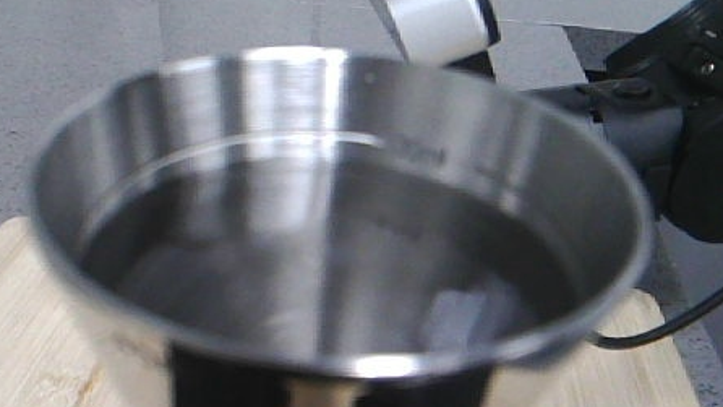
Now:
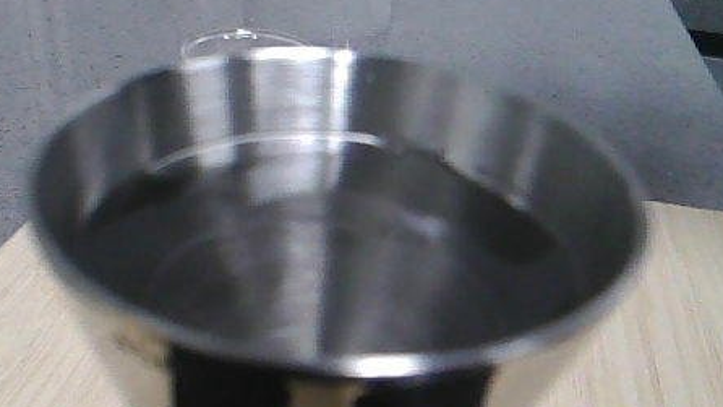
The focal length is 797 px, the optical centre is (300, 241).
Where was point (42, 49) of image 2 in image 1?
out of view
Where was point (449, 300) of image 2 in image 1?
moved
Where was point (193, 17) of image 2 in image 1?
[103, 81]
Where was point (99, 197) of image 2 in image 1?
moved
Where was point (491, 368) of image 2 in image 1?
on the gripper
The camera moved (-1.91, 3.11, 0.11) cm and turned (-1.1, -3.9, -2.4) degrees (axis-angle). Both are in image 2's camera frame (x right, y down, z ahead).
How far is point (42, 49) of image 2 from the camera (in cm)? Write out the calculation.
Match in image 1: out of view, so can't triangulate
Depth by eye ≈ 48.9 cm
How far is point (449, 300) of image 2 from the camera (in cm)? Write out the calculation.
Match in image 1: it moved, so can't triangulate
Depth by eye ≈ 8.9 cm
